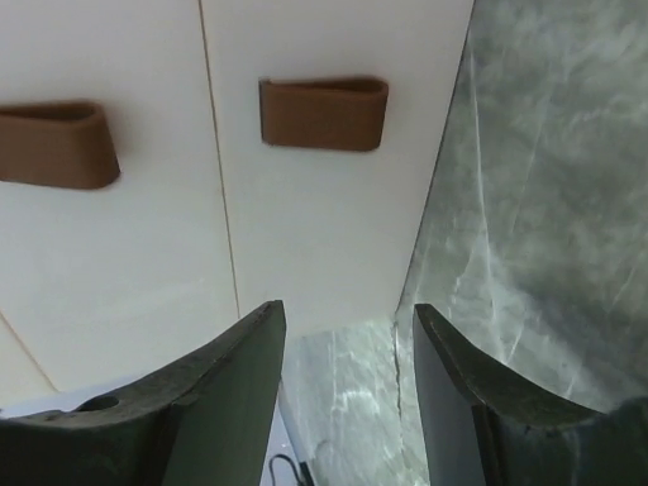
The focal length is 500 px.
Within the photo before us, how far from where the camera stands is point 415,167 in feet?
0.591

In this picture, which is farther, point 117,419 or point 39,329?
point 39,329

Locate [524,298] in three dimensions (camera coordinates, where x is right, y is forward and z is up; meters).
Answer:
(0.059, 0.142, -0.016)

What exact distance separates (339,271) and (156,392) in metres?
0.131

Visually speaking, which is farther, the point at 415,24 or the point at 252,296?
the point at 252,296

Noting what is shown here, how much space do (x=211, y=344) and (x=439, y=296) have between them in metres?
0.113

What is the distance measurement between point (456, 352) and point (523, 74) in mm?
76

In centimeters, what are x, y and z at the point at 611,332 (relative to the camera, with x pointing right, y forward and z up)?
(6.7, 11.1, -2.1)

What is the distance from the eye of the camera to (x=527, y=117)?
0.417 feet

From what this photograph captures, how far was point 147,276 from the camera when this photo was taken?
0.177 metres

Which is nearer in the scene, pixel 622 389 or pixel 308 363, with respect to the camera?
pixel 622 389

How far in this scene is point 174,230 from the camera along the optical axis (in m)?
0.166

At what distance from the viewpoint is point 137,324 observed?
0.634 ft

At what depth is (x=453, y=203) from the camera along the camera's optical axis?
0.570 feet

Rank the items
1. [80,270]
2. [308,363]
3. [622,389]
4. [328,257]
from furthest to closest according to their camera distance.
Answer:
[308,363] > [328,257] > [80,270] > [622,389]

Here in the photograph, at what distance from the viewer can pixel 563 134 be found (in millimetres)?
115

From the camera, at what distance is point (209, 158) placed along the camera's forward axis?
15.1 centimetres

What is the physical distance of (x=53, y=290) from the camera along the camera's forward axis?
0.557 feet

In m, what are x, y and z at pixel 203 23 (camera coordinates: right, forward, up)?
(-0.030, 0.125, 0.054)

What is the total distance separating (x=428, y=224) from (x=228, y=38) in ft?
0.342

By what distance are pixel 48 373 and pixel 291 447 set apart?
660mm

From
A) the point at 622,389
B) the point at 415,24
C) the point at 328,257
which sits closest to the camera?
the point at 622,389

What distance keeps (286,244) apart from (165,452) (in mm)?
125
